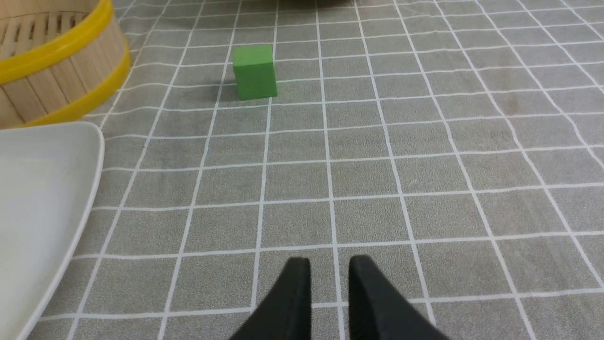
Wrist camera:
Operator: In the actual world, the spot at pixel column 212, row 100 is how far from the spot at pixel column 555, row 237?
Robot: Approximately 27.4 centimeters.
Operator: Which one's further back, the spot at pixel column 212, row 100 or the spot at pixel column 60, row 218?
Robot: The spot at pixel column 212, row 100.
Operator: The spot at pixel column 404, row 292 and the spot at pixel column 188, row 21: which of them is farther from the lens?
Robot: The spot at pixel column 188, row 21.
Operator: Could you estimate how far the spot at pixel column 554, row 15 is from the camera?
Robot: Approximately 44.0 centimeters.
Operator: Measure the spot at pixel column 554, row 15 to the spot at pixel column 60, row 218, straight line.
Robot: Approximately 48.6 centimeters.
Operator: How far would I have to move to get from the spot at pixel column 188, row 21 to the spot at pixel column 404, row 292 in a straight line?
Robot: Approximately 39.4 centimeters.
